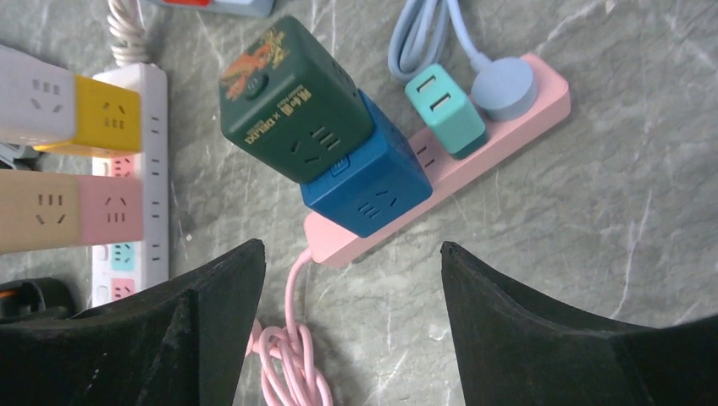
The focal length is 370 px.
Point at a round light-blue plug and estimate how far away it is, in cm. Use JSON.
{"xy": [505, 89], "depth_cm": 21.5}
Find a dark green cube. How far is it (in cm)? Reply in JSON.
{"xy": [292, 110], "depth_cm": 16.9}
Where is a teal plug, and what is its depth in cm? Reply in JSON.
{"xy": [439, 101], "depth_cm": 20.3}
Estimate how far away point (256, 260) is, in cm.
13.5
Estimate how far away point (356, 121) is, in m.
0.186
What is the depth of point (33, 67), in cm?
25.9
